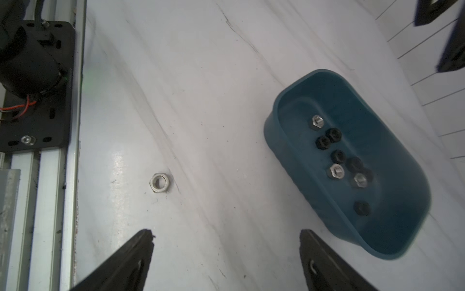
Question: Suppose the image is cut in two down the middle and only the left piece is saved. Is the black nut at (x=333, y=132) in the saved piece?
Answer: no

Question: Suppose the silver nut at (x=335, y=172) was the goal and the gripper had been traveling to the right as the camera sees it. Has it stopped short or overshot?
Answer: stopped short

